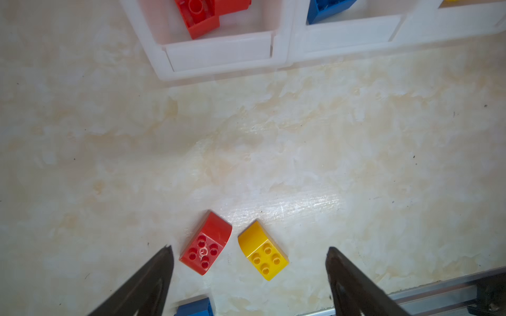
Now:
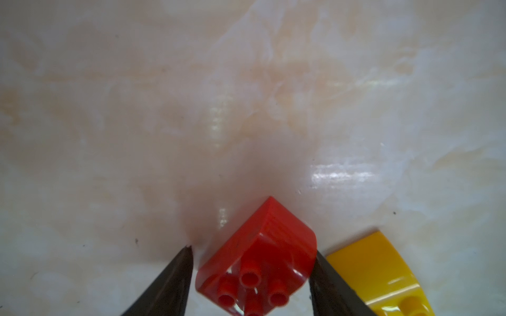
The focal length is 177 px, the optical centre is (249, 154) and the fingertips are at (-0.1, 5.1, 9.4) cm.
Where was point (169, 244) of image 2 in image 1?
[164, 243]
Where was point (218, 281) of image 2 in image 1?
[187, 251]
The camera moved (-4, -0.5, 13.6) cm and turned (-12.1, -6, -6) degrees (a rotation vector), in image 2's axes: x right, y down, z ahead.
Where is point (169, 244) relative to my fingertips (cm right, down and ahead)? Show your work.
In image 1: (164, 243)
Lens distortion: small
With the camera's turn undone = (164, 243) rotated by (12.1, 6, 6) degrees = (185, 190)
Shift in y = 190 - 244 = -54 px
Pixels from centre = 190 - 154 = 36 px
Depth = (focal length × move down - pixels from centre × move ahead) / shift = (177 × (-0.5) - 36 × 13.6) / (-54) = (-88.5 - 489.6) / (-54) = -578.1 / (-54) = 10.7 cm
Right of the camera ≈ -4.8 cm
Down from the camera ≈ 5.1 cm
From the fingertips = (right, down, depth) - fingertips = (-4.8, 5.1, 10.7) - (-0.1, 5.1, 9.4) = (-4.7, 0.0, 1.3) cm
If I closed now, would that point be between the fingertips? maybe
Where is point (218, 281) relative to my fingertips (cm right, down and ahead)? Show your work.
In image 1: (187, 251)
Lens distortion: small
With the camera's turn undone = (187, 251) rotated by (12.1, 6, 6) degrees = (204, 200)
Shift in y = 200 - 281 = -81 px
Pixels from centre = 200 - 154 = 46 px
Depth = (focal length × move down - pixels from centre × move ahead) / shift = (177 × (-0.5) - 46 × 13.6) / (-81) = (-88.5 - 625.6) / (-81) = -714.1 / (-81) = 8.8 cm
Right of the camera ≈ -1.5 cm
Down from the camera ≈ 5.9 cm
From the fingertips = (right, down, depth) - fingertips = (-1.5, 5.9, 8.8) - (-0.1, 5.1, 9.4) = (-1.4, 0.8, -0.6) cm
If I closed now, would that point be between the fingertips? yes
